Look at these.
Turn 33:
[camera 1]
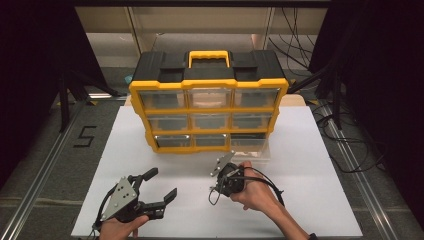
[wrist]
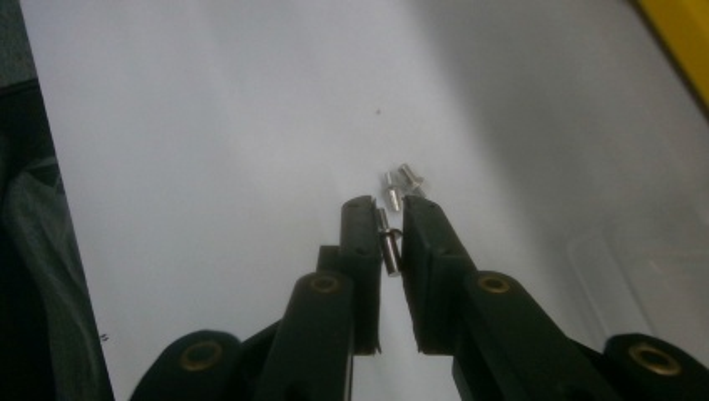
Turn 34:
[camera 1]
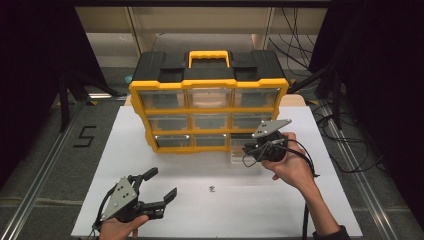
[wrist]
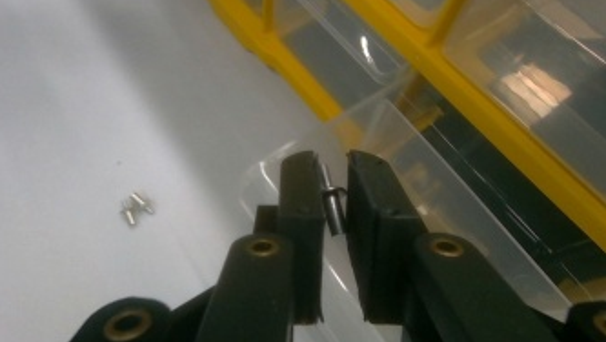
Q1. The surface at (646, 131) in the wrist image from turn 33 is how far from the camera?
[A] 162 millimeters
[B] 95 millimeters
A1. A

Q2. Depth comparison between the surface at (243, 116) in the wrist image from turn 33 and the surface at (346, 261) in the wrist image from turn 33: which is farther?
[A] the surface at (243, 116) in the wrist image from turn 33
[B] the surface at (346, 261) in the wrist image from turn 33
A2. A

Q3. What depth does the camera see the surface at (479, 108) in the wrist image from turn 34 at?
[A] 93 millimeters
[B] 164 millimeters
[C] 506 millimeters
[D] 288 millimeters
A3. B

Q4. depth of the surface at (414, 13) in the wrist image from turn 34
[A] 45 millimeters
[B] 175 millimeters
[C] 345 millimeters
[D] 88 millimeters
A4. B

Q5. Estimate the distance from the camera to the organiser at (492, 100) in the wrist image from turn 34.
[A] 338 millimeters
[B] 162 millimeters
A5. B

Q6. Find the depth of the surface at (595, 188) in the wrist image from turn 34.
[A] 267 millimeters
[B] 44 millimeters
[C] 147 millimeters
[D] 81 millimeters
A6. C

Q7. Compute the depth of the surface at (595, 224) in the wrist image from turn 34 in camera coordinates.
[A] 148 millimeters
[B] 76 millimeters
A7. A

